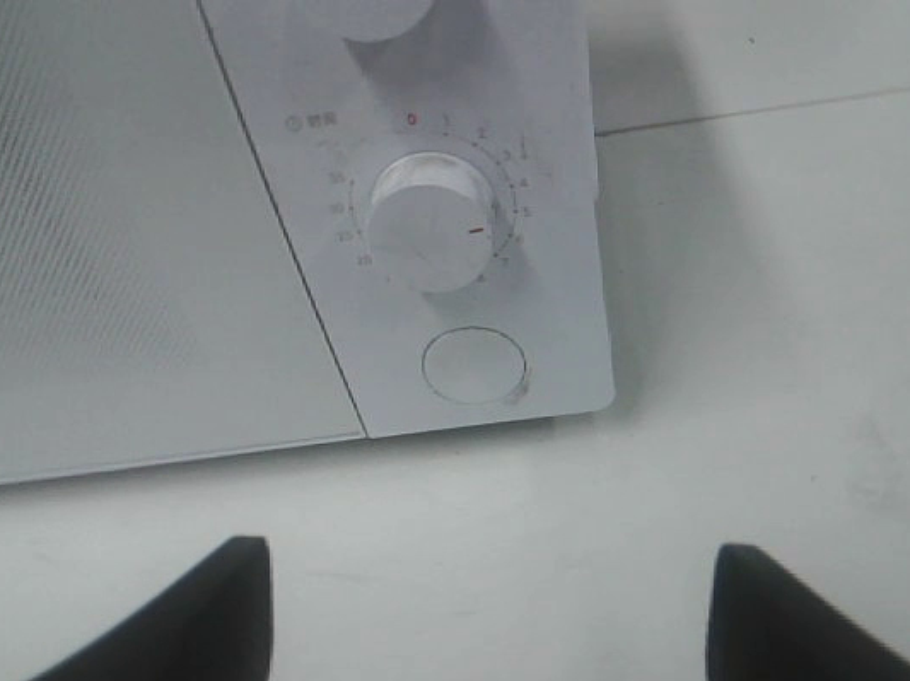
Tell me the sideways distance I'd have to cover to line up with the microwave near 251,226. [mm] 70 millimetres left
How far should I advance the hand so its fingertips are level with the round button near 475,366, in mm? 170 millimetres
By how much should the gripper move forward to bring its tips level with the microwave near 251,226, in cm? 15.7 centimetres
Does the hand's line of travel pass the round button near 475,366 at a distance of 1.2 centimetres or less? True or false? false
